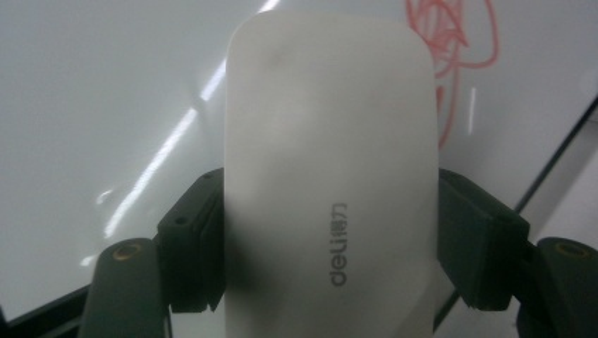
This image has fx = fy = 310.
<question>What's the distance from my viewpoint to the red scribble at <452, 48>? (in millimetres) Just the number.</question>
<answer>117</answer>
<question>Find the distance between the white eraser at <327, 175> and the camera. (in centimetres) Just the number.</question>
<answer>8.4</answer>
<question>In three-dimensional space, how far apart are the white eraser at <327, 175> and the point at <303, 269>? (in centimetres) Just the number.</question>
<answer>2.7</answer>
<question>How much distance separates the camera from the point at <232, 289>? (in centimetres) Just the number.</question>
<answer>8.4</answer>
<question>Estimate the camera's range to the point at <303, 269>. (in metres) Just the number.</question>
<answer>0.083</answer>
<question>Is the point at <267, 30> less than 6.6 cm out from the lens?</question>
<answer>No</answer>
